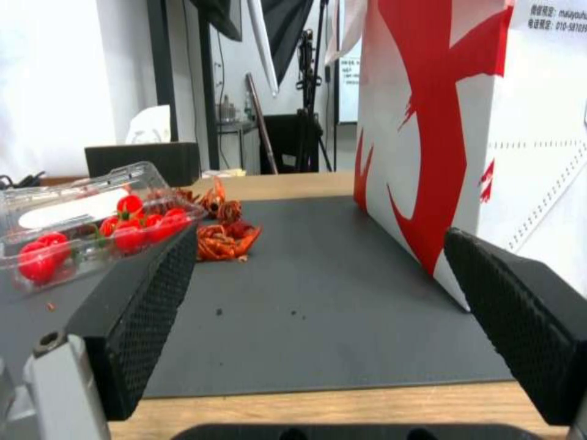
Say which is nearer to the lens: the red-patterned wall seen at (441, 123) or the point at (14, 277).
red-patterned wall seen at (441, 123)
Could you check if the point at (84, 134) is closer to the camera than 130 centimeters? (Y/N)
Y.
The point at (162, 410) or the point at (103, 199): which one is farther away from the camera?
point at (103, 199)
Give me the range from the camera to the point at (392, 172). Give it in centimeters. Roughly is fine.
33
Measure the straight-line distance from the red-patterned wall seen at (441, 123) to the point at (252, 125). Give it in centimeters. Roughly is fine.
210
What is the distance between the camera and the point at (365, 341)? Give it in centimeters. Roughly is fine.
21
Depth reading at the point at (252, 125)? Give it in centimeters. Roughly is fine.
224
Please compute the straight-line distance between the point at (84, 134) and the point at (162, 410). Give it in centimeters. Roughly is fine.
75
